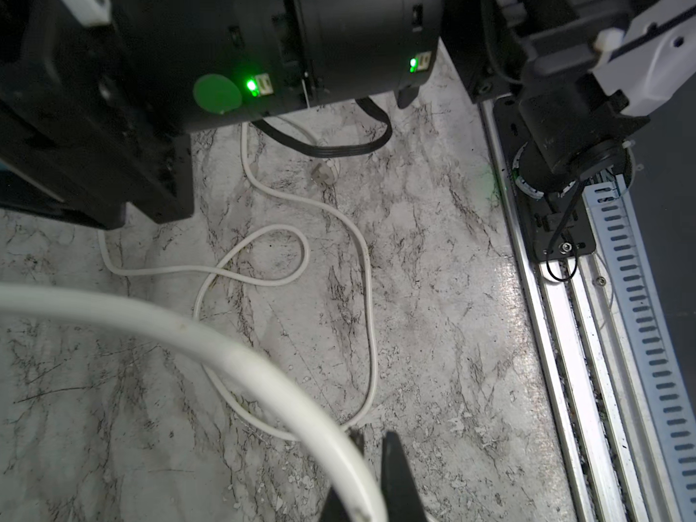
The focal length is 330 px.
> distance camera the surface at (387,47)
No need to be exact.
roughly 4 in
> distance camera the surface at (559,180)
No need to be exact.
roughly 13 in
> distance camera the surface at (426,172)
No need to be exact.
roughly 16 in
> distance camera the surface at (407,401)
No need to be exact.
roughly 14 in
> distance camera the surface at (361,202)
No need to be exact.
roughly 16 in
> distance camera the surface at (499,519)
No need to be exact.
roughly 12 in
